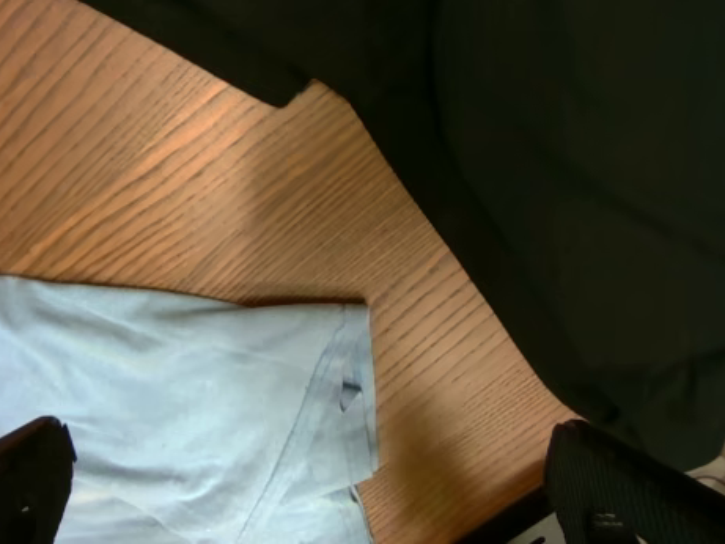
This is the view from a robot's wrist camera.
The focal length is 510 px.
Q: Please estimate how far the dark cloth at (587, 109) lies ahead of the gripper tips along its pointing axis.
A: 242 mm or so.
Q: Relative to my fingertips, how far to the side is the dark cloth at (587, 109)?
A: Approximately 165 mm to the right.
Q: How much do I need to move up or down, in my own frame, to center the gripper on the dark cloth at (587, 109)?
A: Go 27 mm up.
